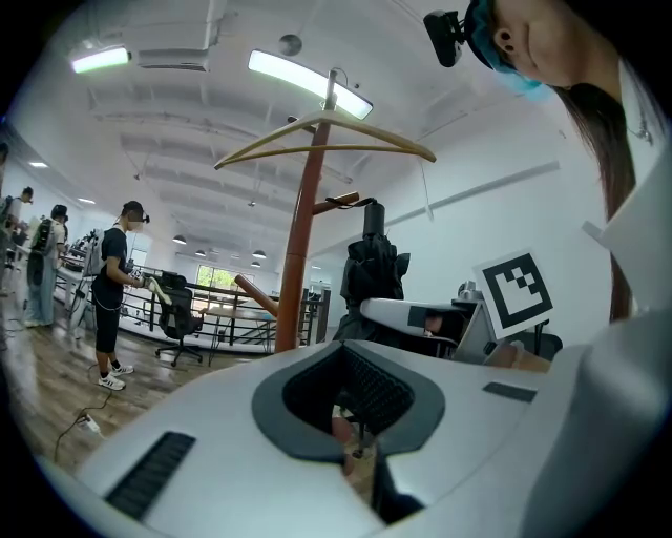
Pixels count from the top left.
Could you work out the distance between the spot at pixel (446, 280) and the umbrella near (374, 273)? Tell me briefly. ~143 cm
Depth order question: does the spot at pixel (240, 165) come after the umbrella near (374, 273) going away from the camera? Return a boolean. true
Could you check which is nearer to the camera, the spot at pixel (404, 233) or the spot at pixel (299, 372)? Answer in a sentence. The spot at pixel (299, 372) is closer.
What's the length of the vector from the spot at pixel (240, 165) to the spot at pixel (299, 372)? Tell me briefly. Best guess: 390 cm.
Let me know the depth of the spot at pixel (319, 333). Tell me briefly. About 297 cm.
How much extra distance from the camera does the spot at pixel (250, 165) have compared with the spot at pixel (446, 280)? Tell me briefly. By about 143 cm.
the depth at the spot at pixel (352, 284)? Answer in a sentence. The depth is 19 cm.
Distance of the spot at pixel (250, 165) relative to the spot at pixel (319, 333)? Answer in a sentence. It's about 370 cm.
